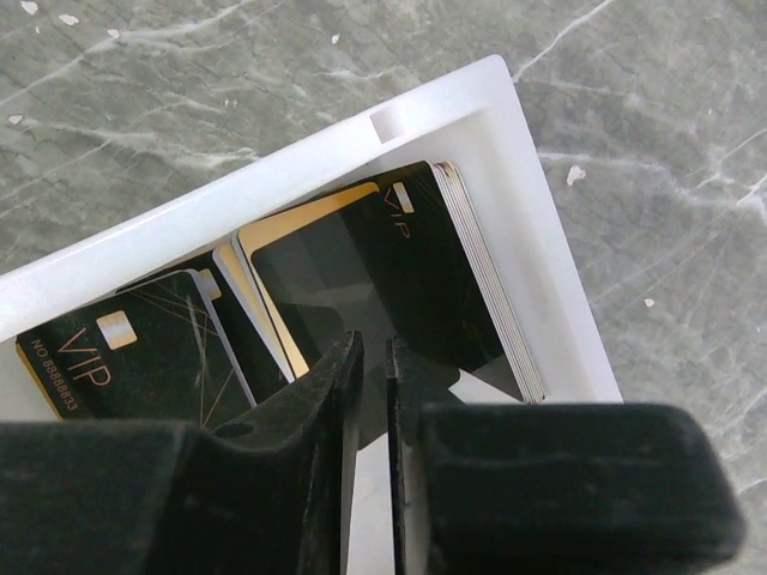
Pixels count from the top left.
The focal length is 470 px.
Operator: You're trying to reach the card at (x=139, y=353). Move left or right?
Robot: Left.
